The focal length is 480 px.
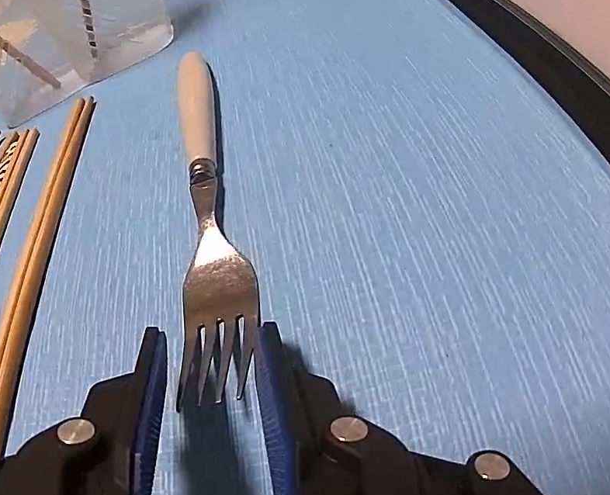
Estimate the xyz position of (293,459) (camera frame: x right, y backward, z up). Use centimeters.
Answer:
(-0.1, -7.6, -3.6)

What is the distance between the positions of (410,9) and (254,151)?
0.119 meters

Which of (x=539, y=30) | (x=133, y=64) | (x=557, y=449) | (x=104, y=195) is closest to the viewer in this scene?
(x=557, y=449)

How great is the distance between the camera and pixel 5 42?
0.807 ft

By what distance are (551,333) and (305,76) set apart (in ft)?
0.503

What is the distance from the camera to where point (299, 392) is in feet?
0.310

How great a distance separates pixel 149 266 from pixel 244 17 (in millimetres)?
185

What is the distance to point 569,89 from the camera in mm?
151

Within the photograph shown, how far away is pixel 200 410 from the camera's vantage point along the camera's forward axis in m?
0.125

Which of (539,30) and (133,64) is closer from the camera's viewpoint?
(539,30)

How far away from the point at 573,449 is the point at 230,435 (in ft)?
0.290

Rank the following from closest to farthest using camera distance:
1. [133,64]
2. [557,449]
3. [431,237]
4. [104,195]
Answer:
[557,449]
[431,237]
[104,195]
[133,64]

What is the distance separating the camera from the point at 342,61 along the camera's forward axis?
0.684ft

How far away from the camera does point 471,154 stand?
155 millimetres

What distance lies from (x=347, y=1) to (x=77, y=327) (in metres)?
0.219

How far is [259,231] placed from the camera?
16.1cm

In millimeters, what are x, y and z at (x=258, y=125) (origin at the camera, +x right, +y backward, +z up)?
(-19, -196, 52)

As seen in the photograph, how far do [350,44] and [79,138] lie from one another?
148mm

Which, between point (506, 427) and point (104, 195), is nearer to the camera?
point (506, 427)

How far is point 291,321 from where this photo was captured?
136 millimetres

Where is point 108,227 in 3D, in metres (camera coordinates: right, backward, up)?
(-0.080, -0.183, 0.008)

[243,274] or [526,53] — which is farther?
[526,53]

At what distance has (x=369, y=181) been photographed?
0.527 feet
